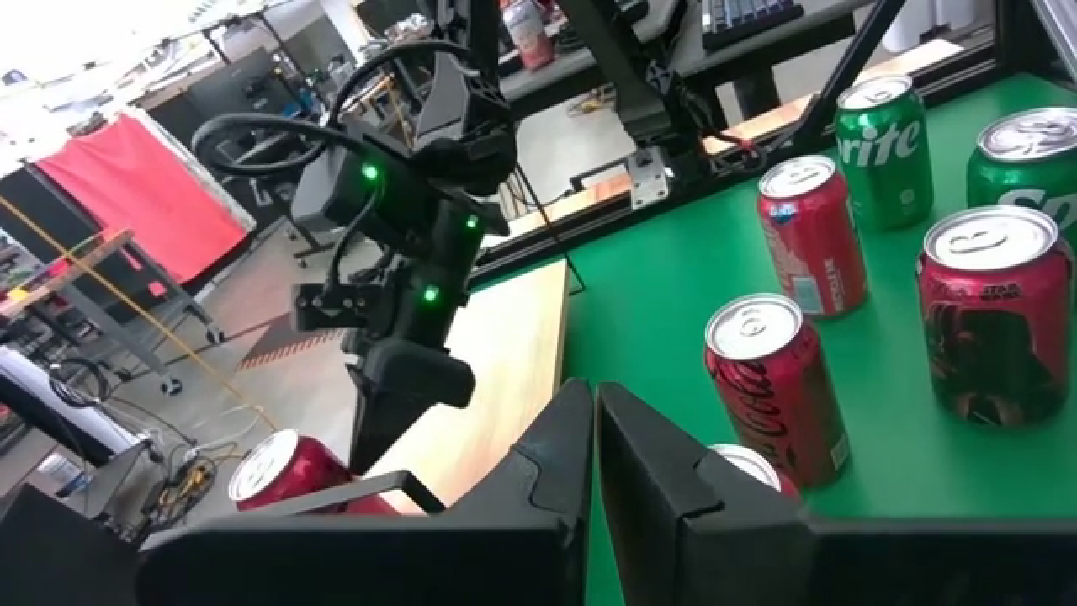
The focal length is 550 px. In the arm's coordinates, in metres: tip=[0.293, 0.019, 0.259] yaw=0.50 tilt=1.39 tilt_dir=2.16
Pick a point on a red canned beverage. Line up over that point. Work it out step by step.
Red canned beverage: pixel (810, 229)
Going straight down, the gripper lands: below the picture
Offset right in the picture ~ 0.127 m
Offset up in the picture ~ 0.289 m
Picture right, in the arm's axes = (cos(yaw), sin(yaw)) = (cos(0.50), sin(0.50)) = (0.878, 0.479)
Picture up, in the arm's axes = (-sin(yaw), cos(yaw)) = (-0.479, 0.878)
Move = offset right * picture right + offset up * picture up = 0.127 * (0.878, 0.479) + 0.289 * (-0.479, 0.878) = (-0.027, 0.315) m
New position = tip + move = (0.293, 0.019) + (-0.027, 0.315) = (0.266, 0.334) m
Distance to move = sqrt((-0.027)**2 + 0.315**2) = 0.316 m
Lined up before moving (within 0.02 m)? 0.316 >= 0.02, so no
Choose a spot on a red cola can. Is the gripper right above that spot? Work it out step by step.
Red cola can: pixel (997, 260)
Going straight down, the gripper lands: below the picture
Offset right in the picture ~ 0.171 m
Offset up in the picture ~ 0.159 m
Picture right, in the arm's axes = (cos(yaw), sin(yaw)) = (cos(0.50), sin(0.50)) = (0.878, 0.479)
Picture up, in the arm's axes = (-sin(yaw), cos(yaw)) = (-0.479, 0.878)
Move = offset right * picture right + offset up * picture up = 0.171 * (0.878, 0.479) + 0.159 * (-0.479, 0.878) = (0.074, 0.222) m
New position = tip + move = (0.293, 0.019) + (0.074, 0.222) = (0.367, 0.241) m
Distance to move = sqrt(0.074**2 + 0.222**2) = 0.234 m
Lined up (within 0.02 m)? 0.234 >= 0.02, so no
